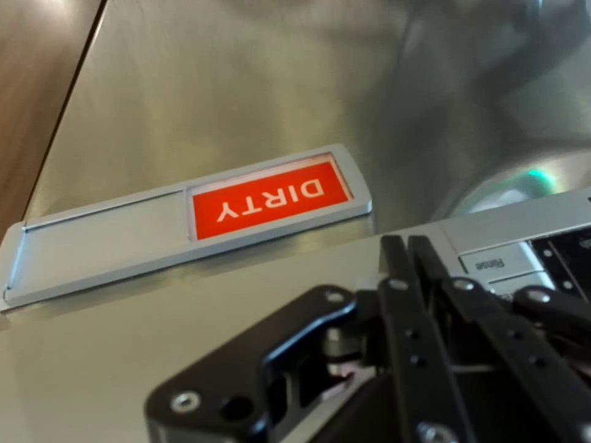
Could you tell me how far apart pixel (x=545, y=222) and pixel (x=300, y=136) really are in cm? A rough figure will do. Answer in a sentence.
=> That's roughly 14 cm.
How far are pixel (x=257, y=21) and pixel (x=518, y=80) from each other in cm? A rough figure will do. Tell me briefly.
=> About 23 cm.
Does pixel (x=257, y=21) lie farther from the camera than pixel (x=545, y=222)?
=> yes
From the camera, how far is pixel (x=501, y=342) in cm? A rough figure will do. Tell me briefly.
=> About 9 cm.
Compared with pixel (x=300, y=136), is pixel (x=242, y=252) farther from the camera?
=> no
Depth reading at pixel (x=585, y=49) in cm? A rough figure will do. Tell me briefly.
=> Approximately 30 cm.
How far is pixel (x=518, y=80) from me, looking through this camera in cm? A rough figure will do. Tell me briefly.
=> Depth: 28 cm.
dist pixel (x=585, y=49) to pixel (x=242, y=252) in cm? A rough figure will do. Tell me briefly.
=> Straight line: 27 cm.
